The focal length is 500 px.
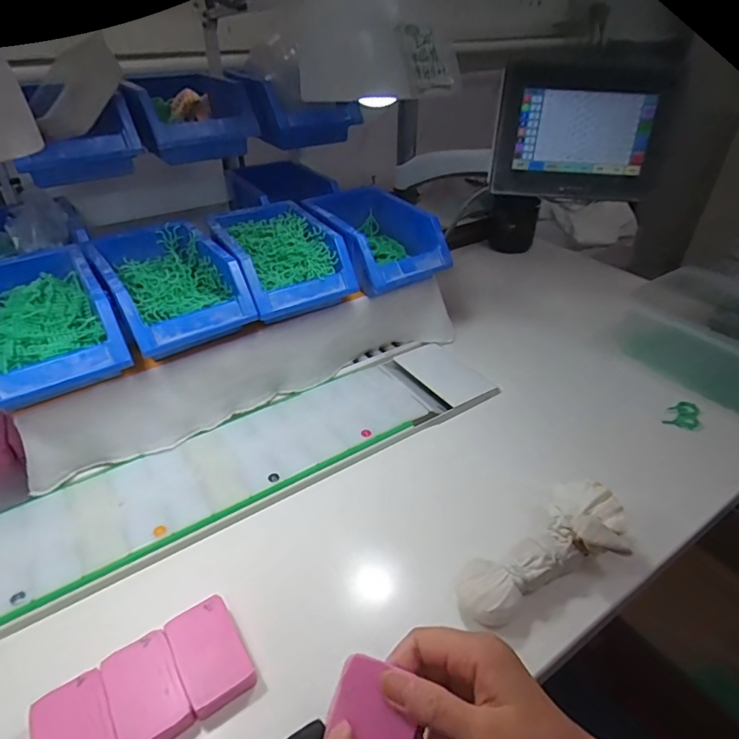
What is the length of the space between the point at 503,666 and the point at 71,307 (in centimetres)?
48.5

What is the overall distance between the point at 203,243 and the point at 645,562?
543mm

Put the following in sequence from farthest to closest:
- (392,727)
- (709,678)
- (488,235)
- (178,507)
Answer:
(488,235) > (709,678) > (178,507) > (392,727)

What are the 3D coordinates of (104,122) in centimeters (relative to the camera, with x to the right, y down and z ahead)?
(-28.5, -26.6, 53.5)

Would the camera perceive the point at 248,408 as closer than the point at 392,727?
No

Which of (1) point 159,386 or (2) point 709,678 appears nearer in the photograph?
(1) point 159,386

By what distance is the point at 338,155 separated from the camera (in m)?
1.06

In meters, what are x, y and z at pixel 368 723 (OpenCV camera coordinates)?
(-0.001, 0.187, 0.262)

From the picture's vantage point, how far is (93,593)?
419 millimetres

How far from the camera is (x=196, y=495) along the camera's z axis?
49.1cm

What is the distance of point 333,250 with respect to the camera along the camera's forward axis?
58.3cm

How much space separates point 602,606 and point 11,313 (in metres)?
0.59

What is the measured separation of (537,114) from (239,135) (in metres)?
0.36

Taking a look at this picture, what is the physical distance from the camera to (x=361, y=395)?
61.9 centimetres

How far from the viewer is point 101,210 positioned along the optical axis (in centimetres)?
70.8

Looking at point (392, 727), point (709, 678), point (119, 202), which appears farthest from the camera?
point (119, 202)

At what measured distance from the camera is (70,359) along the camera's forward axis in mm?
450

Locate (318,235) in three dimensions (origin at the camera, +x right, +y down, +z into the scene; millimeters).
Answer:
(-61, -161, 598)

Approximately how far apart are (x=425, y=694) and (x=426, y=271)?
0.47 meters

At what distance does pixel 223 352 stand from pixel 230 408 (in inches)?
2.75

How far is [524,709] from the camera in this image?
256mm

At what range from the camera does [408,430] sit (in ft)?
1.90
